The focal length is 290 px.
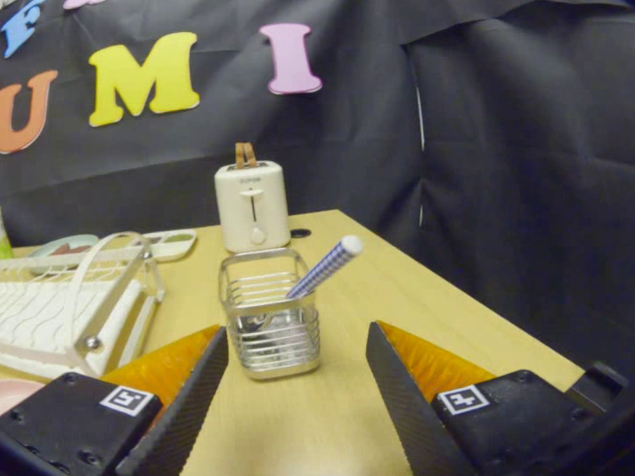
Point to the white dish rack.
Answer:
(43,304)

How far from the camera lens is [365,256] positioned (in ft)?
1.49

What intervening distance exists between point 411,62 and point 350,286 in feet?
2.95

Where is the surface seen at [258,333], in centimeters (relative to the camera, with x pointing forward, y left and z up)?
(19.9, 4.2, -8.2)

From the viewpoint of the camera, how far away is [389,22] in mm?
705

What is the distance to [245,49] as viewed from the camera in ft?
2.08

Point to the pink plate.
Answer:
(0,395)

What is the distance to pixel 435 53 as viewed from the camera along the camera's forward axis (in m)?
0.65

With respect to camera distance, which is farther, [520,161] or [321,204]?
[321,204]

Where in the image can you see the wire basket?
[268,316]

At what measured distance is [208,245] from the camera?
0.57 meters

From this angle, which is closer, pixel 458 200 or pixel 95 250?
pixel 95 250

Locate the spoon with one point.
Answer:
[326,267]

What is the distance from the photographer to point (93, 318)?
16.6 centimetres

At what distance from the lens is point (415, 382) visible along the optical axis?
9.0 cm

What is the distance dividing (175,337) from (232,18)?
948mm

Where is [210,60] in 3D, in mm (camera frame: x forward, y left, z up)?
(620, 298, 573)

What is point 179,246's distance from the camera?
52.5 centimetres

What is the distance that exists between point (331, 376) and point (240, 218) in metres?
0.34

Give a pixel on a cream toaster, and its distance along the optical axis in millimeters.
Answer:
[252,204], 463 millimeters

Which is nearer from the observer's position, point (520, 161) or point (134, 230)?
point (520, 161)

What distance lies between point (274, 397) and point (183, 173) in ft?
2.27
